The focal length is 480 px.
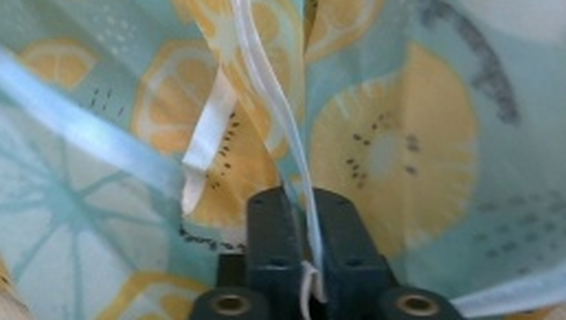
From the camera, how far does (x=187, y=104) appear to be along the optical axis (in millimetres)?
125

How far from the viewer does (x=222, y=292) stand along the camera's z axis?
71 mm

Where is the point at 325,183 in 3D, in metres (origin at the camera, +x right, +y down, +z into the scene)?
(0.010, 0.006, 0.116)

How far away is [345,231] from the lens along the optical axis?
88 mm

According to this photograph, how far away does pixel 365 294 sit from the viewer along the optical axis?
0.076 meters

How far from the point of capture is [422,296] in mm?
71

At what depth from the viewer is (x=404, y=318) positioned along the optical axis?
65mm

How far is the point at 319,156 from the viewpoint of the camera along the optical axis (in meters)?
0.120

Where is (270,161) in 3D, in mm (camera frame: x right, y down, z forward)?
(-3, 0, 111)

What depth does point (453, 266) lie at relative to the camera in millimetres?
98

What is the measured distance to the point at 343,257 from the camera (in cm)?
7.9
